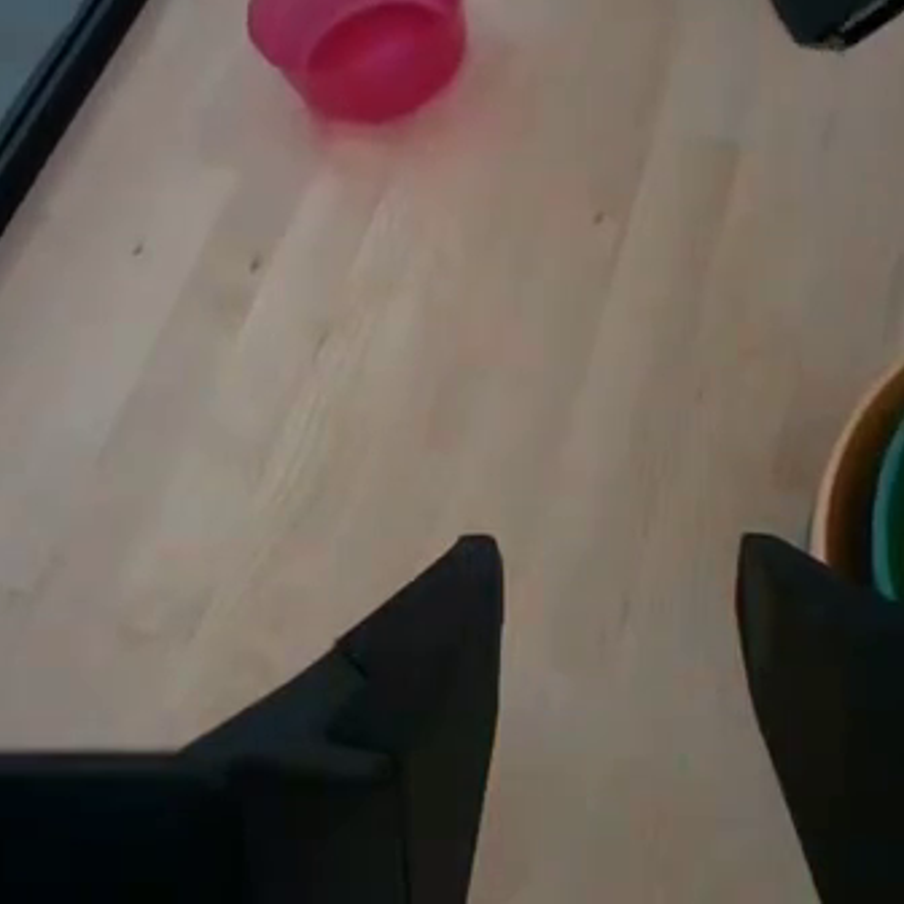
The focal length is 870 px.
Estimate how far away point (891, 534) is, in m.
0.239
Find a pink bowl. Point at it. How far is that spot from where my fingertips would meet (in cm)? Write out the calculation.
Where the fingertips would meet: pixel (631, 581), depth: about 11.0 cm
Pink bowl: pixel (356, 20), depth: about 50.6 cm
Forward = object depth - fingertip depth = 50.6 - 11.0 = 39.6 cm
Right of the fingertips: about -12.3 cm
Down from the fingertips: about -25.7 cm
Distance = sqrt(forward^2 + right^2 + down^2) = sqrt(39.6^2 + (-12.3)^2 + (-25.7)^2) = 48.8 cm
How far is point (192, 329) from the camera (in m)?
0.436
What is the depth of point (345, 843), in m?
0.048
